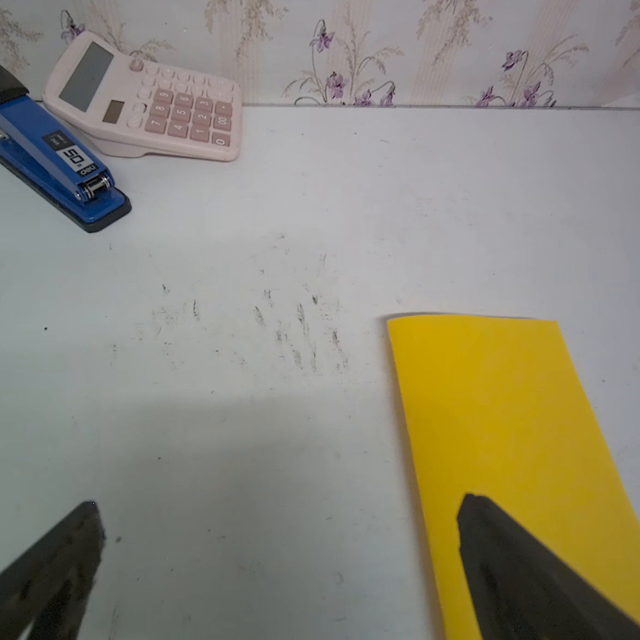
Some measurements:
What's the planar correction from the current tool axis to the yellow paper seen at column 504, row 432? 11 cm to the right and 5 cm down
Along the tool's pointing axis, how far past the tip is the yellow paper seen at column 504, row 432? 8 cm
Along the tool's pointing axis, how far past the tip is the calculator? 28 cm
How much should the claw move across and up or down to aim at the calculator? 12 cm to the left and 9 cm up
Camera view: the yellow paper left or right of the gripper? right
